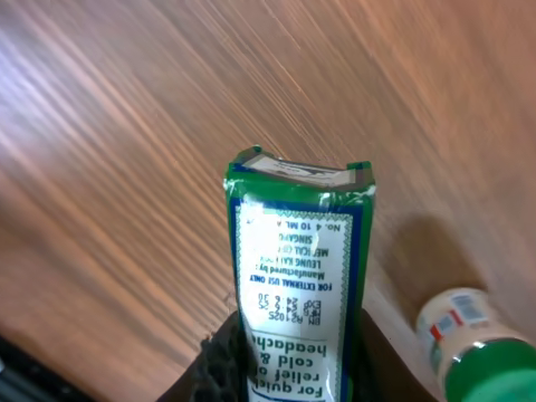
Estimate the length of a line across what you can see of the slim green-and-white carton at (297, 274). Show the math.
True span ~ 2.7 cm
Endpoints: (235, 274), (364, 274)
Span in pixels = 364 - 235 = 129 px
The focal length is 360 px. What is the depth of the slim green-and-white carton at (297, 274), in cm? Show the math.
Depth = focal length * true span / span in pixels = 360 * 2.7 / 129 = 7.5 cm
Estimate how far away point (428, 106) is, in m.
0.23
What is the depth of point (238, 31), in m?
0.22
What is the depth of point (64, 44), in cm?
21.6
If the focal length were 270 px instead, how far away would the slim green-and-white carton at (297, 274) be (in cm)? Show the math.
Depth = focal length * true span / span in pixels = 270 * 2.7 / 129 = 5.7 cm
